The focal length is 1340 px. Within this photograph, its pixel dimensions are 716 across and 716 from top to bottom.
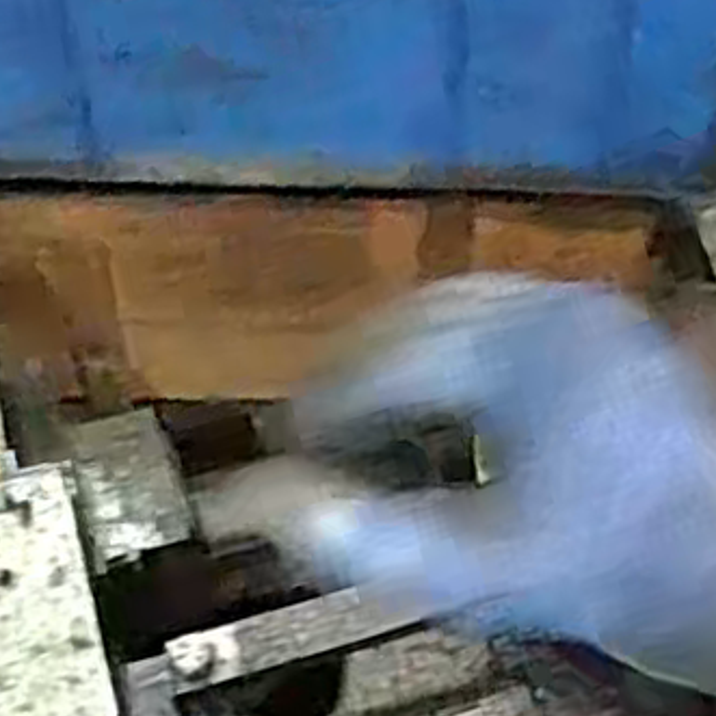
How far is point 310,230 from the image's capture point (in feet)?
2.038

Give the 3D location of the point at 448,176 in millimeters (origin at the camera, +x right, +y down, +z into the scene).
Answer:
(39, -78, 568)

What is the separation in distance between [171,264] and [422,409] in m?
0.349

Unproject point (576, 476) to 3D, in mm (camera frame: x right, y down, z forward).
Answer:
(48, 26, 303)

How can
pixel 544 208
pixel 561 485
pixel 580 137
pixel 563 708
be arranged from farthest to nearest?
pixel 544 208 > pixel 580 137 > pixel 563 708 > pixel 561 485

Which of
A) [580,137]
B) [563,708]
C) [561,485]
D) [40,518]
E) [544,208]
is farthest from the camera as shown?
[544,208]

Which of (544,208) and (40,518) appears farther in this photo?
(544,208)

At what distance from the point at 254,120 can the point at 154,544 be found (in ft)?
0.598

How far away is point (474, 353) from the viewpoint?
305 millimetres

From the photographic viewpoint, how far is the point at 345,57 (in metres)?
0.531

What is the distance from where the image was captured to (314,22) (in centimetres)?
52.0

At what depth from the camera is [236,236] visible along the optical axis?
0.628 metres

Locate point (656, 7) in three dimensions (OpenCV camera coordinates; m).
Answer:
(0.112, -0.132, 0.498)

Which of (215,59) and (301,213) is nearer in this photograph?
(215,59)

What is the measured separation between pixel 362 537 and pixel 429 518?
0.016 metres

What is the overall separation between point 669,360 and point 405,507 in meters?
0.075

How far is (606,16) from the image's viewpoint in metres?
0.504

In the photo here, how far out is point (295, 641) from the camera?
475mm

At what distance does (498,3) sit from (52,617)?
0.907 feet

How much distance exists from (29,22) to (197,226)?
0.439 feet

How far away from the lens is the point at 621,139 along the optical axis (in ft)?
1.795

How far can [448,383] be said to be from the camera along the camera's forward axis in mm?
307

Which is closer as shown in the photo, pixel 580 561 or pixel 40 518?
pixel 580 561
